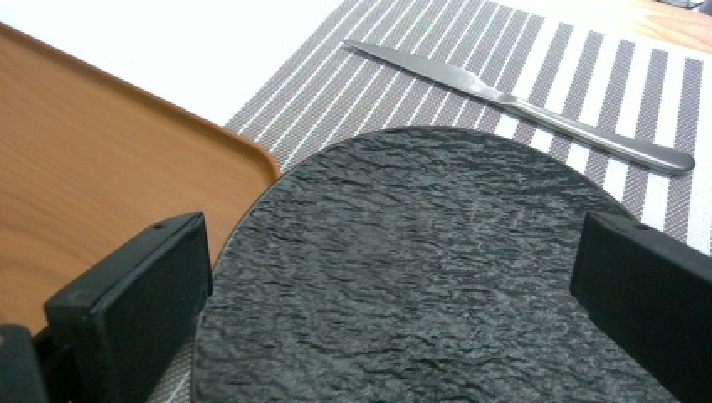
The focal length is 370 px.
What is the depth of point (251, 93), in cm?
24.5
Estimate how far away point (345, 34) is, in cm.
27.7
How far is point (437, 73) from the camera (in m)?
0.251
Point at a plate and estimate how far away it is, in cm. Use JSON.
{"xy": [418, 269], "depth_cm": 17.0}
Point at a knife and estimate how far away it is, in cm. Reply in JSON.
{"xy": [519, 104], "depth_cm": 23.3}
